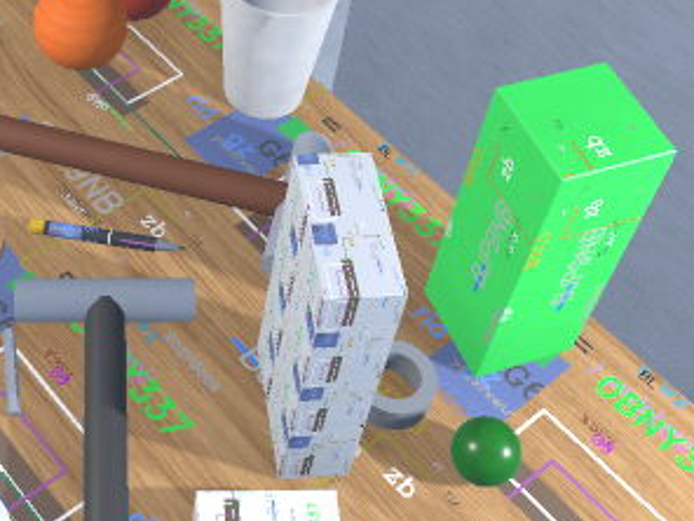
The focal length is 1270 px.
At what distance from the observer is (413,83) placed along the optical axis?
1.42 m

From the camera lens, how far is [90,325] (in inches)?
29.75

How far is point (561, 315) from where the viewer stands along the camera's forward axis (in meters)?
0.78

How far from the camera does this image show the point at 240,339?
793mm

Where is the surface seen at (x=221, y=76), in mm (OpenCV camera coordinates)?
(-92, -136, 927)

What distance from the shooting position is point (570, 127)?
679mm

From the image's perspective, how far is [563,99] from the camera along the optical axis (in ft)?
2.27

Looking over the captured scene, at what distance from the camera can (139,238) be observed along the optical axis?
0.81 meters

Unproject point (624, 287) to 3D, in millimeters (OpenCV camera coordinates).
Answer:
(279, 25, 1344)

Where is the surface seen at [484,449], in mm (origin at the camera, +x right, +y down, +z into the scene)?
(75, 104, 733)

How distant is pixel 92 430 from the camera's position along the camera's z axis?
71.3 centimetres

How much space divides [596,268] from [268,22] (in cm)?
25.7

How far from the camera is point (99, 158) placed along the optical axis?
2.734 feet
